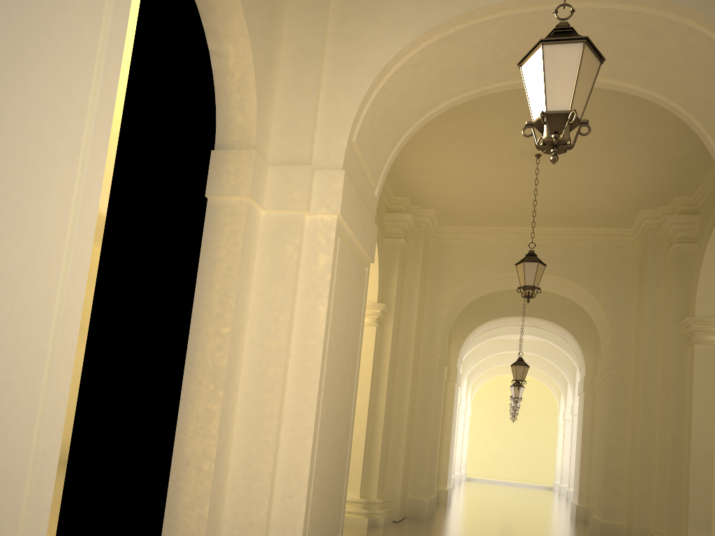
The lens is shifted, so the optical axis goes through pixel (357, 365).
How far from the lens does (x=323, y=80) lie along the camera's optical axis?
5810mm

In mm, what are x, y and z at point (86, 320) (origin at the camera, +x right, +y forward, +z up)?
(-8364, 18854, 1383)

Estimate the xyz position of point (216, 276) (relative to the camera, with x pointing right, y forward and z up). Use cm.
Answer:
(-123, 533, 77)

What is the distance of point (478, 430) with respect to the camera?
3939 cm

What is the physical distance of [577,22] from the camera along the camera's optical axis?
18.7 ft

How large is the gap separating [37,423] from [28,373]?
0.69 ft

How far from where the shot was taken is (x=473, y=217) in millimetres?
13248

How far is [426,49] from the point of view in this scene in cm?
587

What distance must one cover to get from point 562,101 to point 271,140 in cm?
303

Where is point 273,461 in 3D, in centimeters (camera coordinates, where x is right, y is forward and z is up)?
(-73, 528, -83)

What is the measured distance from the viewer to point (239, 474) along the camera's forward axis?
5.34 meters

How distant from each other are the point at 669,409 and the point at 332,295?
7973mm

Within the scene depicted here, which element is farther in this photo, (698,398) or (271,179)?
(698,398)

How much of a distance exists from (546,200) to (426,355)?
410 cm

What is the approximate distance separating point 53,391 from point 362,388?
31.8 ft

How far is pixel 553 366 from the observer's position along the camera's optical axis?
2991cm

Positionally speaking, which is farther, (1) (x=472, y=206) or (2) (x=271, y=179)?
(1) (x=472, y=206)

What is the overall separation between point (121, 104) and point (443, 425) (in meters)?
11.8

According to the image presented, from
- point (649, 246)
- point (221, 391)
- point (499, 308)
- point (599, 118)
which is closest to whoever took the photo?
point (221, 391)

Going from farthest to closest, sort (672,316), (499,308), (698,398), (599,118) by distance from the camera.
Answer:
(499,308) > (672,316) > (698,398) > (599,118)

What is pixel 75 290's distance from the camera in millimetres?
2357

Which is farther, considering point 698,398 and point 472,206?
point 472,206

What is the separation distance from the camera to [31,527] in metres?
2.22
